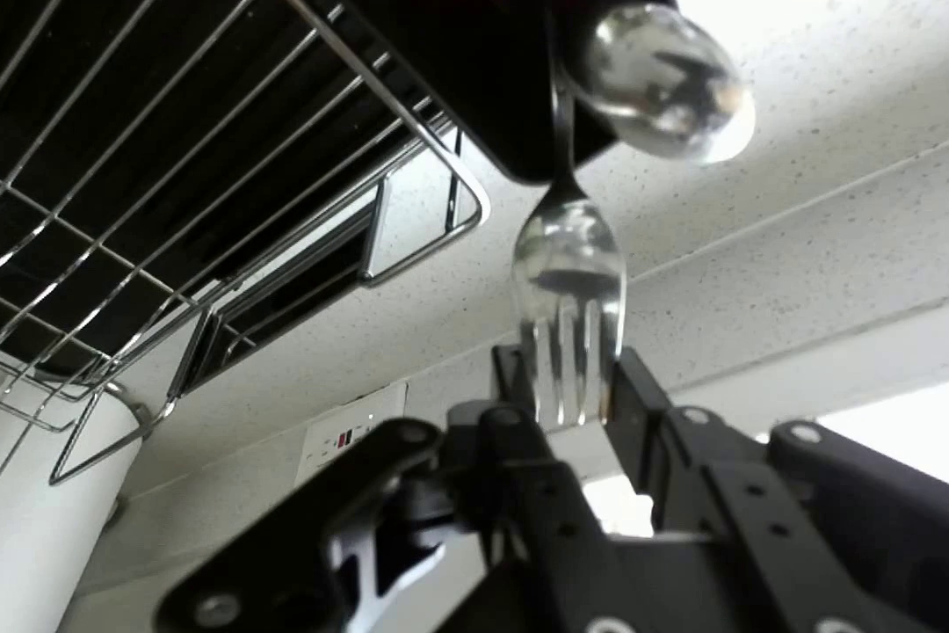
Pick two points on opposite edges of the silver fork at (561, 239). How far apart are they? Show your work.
Actual size ≈ 2.2 cm
Edge pixels: (517, 239), (613, 239)
Size in pixels = 613 - 517 = 96 px
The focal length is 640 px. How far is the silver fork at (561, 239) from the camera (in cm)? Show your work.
Distance = focal length * actual size / size in pixels = 640 * 2.2 / 96 = 14.7 cm
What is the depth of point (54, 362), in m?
0.452
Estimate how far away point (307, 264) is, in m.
0.352
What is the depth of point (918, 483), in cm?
10.6
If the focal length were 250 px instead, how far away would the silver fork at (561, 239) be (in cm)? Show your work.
Distance = focal length * actual size / size in pixels = 250 * 2.2 / 96 = 5.7 cm
